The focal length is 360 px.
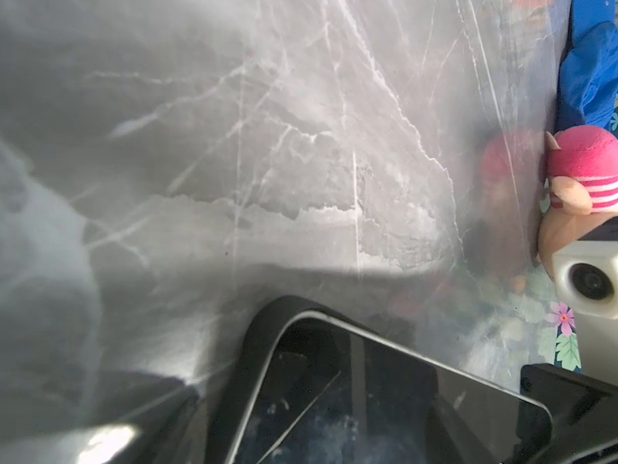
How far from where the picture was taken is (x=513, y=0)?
263mm

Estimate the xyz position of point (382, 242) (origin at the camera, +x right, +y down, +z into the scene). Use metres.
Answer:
(0.033, 0.004, 0.161)

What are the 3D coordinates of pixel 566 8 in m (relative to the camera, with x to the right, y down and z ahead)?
(0.315, -0.256, 0.412)

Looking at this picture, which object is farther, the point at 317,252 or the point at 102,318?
the point at 317,252

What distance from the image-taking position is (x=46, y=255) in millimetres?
71

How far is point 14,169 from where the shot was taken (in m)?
0.066

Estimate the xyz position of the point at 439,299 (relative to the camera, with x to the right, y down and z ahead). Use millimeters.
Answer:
(80, 38, 216)

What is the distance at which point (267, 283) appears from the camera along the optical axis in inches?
4.47

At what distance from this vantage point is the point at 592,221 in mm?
367

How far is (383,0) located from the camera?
0.464 feet

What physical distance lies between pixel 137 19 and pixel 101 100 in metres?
0.019

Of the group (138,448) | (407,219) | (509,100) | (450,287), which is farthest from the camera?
(509,100)

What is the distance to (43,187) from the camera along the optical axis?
0.228 ft

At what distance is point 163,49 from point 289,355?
0.080 meters

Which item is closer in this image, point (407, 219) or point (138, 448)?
point (138, 448)

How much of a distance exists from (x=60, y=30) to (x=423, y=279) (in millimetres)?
181

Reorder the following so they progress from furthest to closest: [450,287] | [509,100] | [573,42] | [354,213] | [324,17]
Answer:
[573,42]
[509,100]
[450,287]
[354,213]
[324,17]

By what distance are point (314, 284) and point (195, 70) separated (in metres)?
0.076

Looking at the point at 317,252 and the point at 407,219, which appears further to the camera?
the point at 407,219

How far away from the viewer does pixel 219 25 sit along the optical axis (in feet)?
0.299

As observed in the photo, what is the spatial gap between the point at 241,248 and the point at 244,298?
0.57 inches

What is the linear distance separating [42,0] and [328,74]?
8.1cm

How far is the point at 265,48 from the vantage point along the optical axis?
0.336 feet
